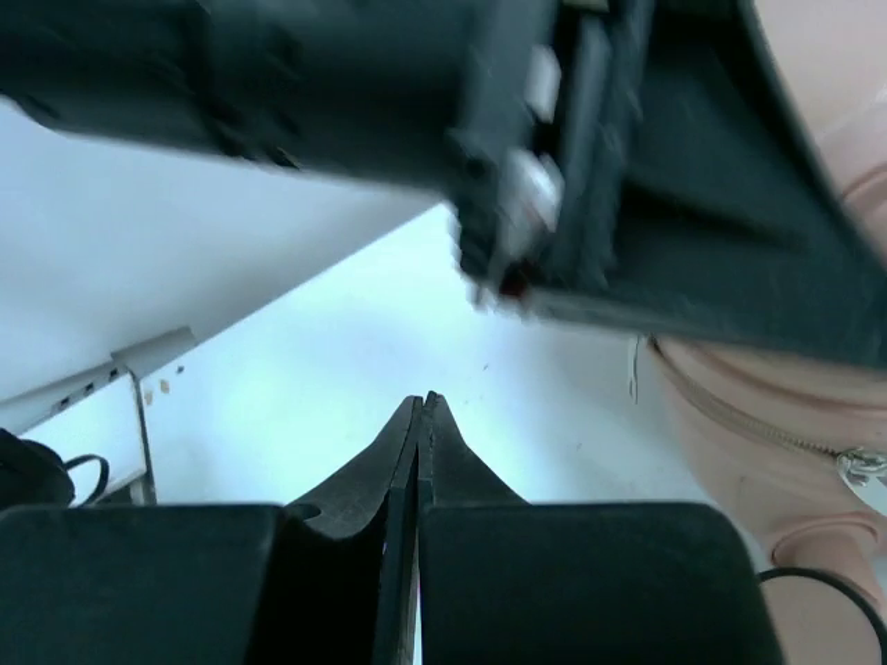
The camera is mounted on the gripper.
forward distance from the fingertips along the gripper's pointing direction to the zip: 1cm.
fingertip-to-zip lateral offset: 15cm right.
